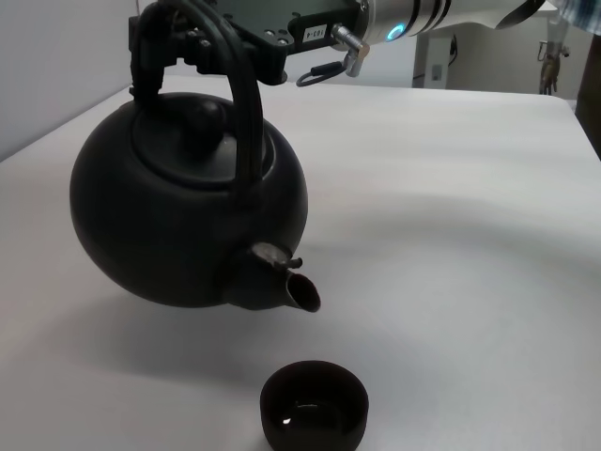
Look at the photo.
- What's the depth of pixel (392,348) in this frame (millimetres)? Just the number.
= 347
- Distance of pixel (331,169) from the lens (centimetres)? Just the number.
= 57.5
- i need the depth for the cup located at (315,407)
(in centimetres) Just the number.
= 29.9
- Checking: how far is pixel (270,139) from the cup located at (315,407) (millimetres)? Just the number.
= 143
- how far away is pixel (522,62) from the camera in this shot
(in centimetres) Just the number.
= 236.6
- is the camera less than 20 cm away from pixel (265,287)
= no
